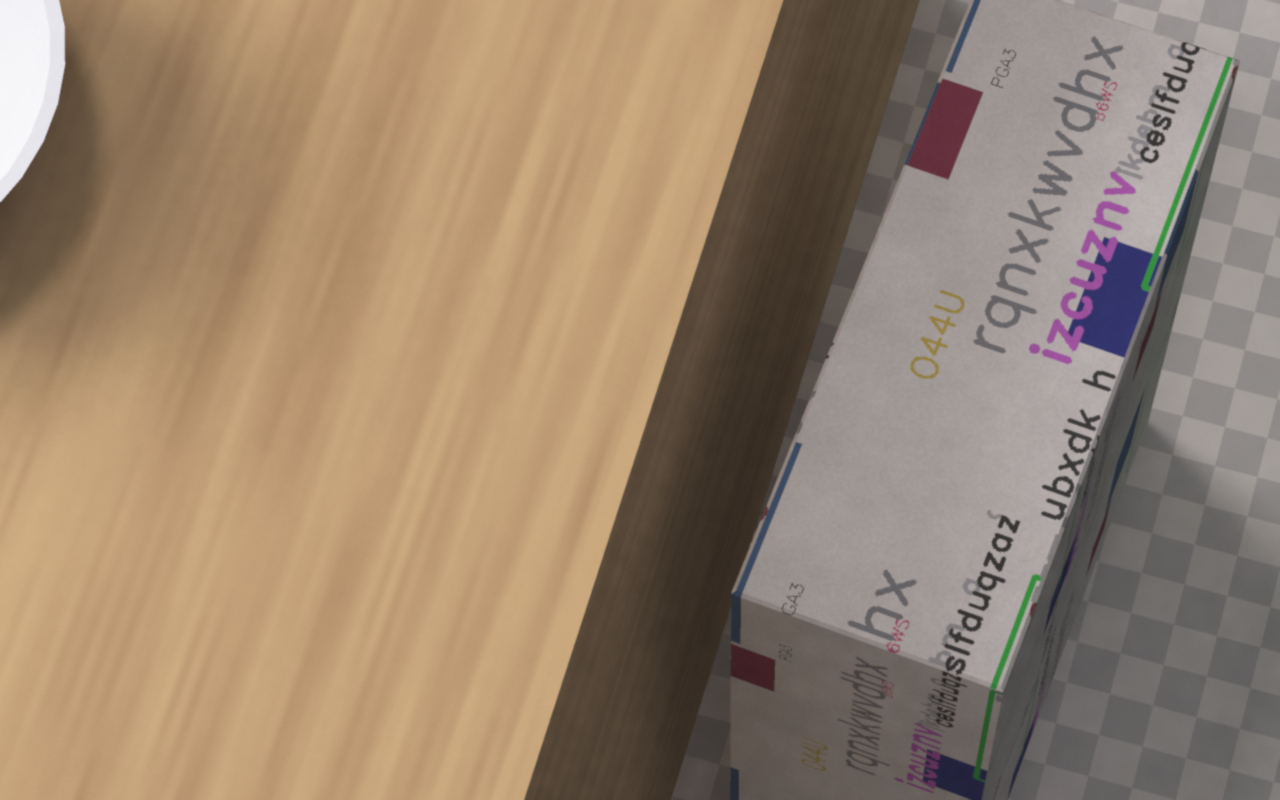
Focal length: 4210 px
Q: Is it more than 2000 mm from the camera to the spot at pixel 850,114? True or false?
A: false
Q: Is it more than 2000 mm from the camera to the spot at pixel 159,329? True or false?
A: false
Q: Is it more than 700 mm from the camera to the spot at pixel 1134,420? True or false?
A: true
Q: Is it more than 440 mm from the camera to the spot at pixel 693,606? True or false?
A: true
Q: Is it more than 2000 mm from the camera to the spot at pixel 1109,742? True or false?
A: false
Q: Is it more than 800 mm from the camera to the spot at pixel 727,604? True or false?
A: true
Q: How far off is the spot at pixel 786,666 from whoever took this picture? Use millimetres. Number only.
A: 910
